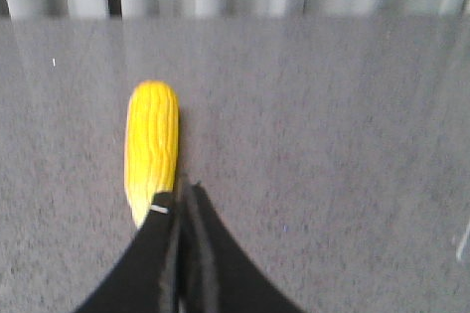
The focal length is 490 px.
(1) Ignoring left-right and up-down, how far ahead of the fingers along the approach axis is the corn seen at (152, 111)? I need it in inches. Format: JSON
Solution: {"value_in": 13.1}
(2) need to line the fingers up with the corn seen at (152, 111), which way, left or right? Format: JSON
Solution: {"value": "left"}
